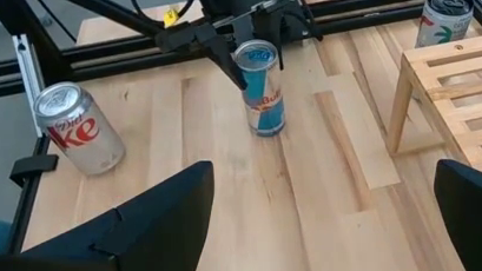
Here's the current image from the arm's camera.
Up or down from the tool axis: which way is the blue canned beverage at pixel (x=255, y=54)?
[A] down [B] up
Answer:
[A] down
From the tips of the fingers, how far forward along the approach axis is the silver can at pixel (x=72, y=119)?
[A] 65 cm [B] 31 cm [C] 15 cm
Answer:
[B] 31 cm
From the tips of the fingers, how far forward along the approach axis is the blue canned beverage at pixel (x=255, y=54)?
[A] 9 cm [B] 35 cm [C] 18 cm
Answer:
[B] 35 cm
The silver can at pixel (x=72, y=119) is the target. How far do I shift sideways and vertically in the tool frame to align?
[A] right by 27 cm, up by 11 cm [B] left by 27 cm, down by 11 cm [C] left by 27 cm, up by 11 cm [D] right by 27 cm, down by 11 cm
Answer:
[B] left by 27 cm, down by 11 cm
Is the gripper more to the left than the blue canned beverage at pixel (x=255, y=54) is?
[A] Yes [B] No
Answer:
[B] No
